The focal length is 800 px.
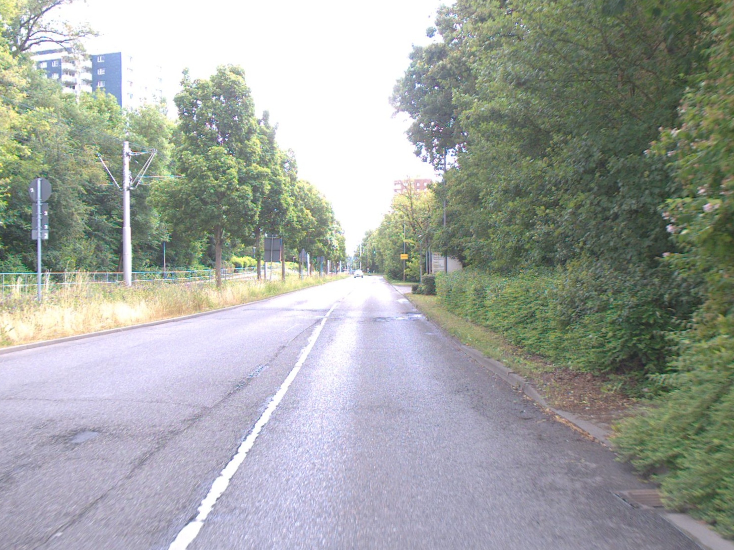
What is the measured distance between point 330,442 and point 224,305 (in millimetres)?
26020

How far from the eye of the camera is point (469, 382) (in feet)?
37.4

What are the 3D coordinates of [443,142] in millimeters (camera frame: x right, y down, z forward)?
(2816, -4646, 29366)

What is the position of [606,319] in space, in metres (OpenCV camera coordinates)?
(2.95, 0.52, 9.87)

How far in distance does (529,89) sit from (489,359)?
4610 mm

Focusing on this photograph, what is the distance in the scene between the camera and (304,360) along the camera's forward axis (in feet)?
45.5

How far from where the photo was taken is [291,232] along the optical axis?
6252 cm

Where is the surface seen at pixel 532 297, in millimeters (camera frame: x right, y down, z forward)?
(2834, 364, 13671)

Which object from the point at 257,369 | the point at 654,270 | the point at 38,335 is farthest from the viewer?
the point at 38,335

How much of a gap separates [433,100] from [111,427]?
22341mm

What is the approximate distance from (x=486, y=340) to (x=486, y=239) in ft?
22.1

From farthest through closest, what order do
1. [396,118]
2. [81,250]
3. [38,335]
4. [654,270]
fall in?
[81,250]
[396,118]
[38,335]
[654,270]

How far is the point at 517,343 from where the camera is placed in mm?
15134

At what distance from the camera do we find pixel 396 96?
2983 cm

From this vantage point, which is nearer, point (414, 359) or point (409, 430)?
point (409, 430)

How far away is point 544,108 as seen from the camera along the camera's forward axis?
39.9 ft

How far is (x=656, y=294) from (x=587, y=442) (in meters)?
2.85

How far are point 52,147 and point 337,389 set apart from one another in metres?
47.3

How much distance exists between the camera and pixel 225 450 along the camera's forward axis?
274 inches

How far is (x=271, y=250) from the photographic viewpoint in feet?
181

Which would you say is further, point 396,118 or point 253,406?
point 396,118

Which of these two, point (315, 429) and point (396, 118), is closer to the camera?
point (315, 429)

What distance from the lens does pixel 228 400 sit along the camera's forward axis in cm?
952
